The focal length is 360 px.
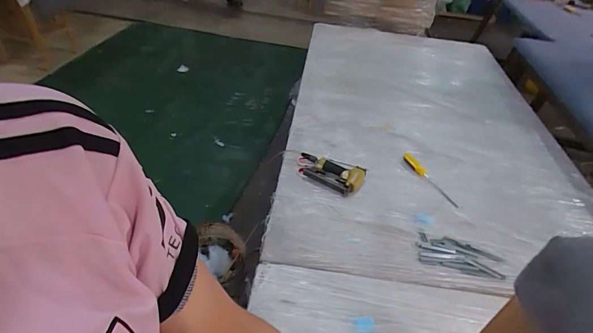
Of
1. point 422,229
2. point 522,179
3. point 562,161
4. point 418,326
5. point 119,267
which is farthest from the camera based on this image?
point 562,161

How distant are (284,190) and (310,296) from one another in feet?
1.27

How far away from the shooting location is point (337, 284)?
0.96 m

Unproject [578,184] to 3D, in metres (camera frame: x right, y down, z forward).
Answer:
(1.112, 0.073, 1.405)

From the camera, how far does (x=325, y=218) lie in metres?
1.13

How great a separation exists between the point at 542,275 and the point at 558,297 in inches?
0.77

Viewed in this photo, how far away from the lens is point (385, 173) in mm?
1368

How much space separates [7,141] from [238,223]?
194.1cm

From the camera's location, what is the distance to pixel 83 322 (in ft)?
0.62

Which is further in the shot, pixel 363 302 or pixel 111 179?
pixel 363 302

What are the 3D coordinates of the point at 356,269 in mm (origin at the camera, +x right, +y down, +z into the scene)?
(168, 288, 999)

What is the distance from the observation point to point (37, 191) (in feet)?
0.60

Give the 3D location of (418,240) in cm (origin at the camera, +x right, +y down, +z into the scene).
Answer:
(37.4, 22.7, 109.5)

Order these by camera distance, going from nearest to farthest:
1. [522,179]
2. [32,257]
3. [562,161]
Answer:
[32,257]
[522,179]
[562,161]

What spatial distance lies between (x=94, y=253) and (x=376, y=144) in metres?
1.35

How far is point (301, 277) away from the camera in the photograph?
0.97m

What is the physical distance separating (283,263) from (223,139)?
1.53 meters

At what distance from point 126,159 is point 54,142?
0.04 metres

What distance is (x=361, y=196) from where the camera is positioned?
1220 millimetres

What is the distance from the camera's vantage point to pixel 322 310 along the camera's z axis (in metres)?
0.91

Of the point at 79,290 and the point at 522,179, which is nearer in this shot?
the point at 79,290

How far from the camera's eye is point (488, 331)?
1.131 ft

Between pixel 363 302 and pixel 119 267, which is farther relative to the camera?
pixel 363 302
